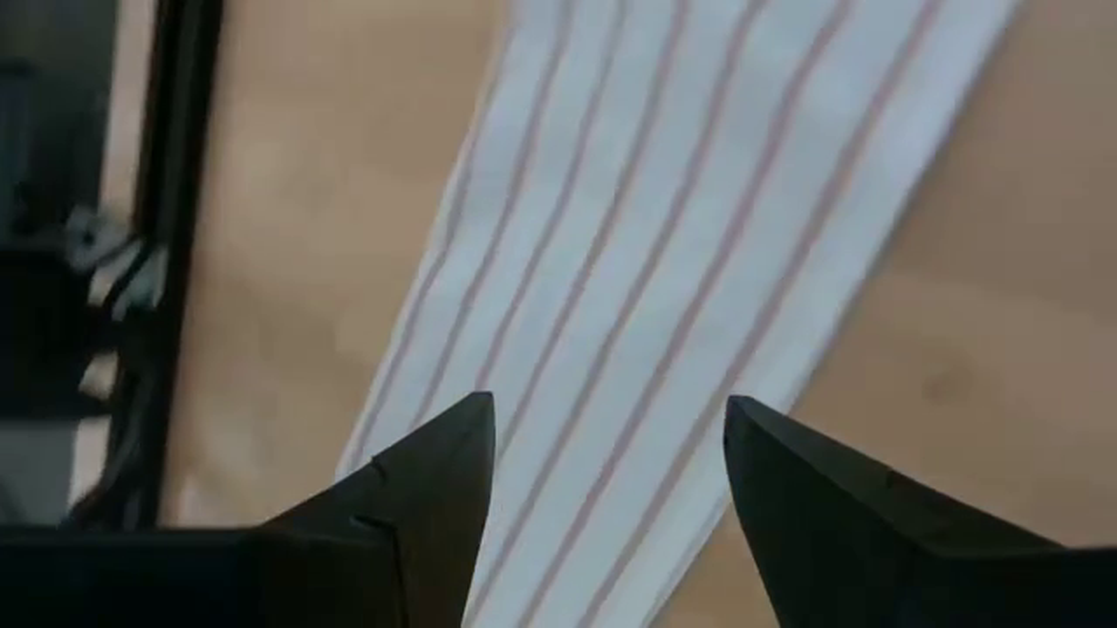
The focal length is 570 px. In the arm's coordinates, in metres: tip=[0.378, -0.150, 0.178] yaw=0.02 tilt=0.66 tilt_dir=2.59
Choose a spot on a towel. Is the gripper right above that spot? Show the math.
Towel: at (698, 229)
Going straight down, the gripper lands at: (795, 350)
Error right in the image ≈ -0.046 m
Error up in the image ≈ 0.059 m
Image right, in the arm's axes = (cos(yaw), sin(yaw)) = (cos(0.02), sin(0.02)) = (1.000, 0.020)
Image up, in the arm's axes = (-sin(yaw), cos(yaw)) = (-0.020, 1.000)
Move = error right × image right + error up × image up = -0.046 × (1.000, 0.020) + 0.059 × (-0.020, 1.000) = (-0.047, 0.058) m
Target = tip + move = (0.378, -0.150) + (-0.047, 0.058) = (0.331, -0.092) m
Length of the move = √((-0.047)² + 0.058²) = 0.075 m
Lined up (within 0.02 m)? 0.075 ≥ 0.02, so no
